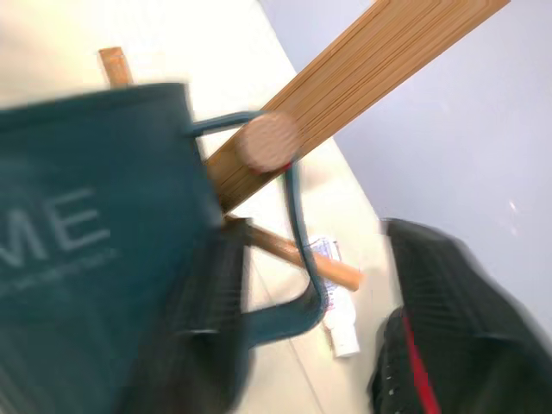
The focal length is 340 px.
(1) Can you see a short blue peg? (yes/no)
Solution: no
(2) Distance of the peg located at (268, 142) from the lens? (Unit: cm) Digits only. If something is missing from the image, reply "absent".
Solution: 10.0
